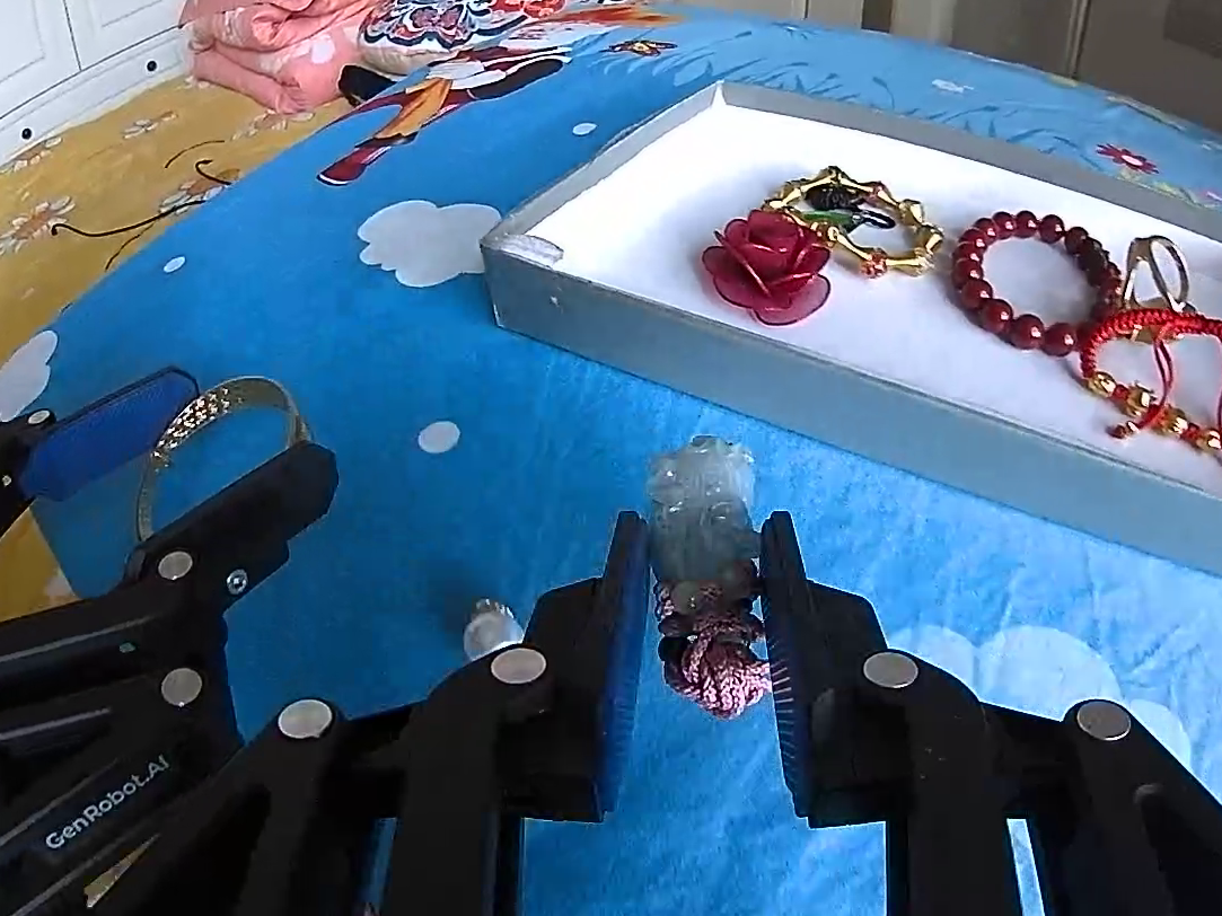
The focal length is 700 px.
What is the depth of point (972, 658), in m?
0.14
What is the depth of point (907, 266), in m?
0.24
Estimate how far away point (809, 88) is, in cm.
40.0
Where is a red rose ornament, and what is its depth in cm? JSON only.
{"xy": [768, 260], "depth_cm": 21.9}
